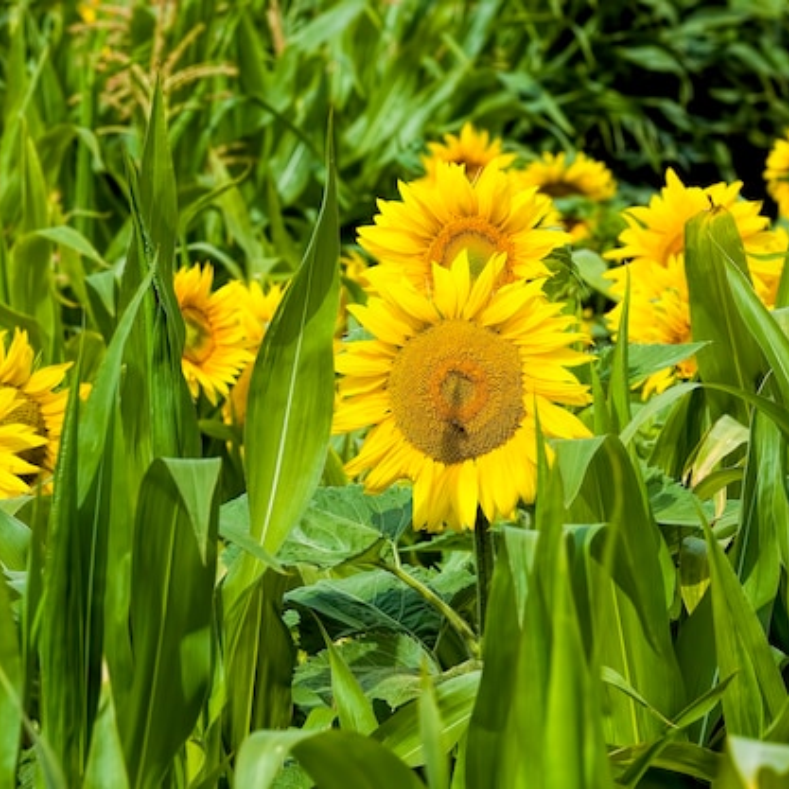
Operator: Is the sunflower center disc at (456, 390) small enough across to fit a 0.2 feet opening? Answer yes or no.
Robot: No
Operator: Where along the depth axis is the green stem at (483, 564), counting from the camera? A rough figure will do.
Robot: 6 feet
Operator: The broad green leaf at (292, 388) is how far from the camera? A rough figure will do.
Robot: 6 feet
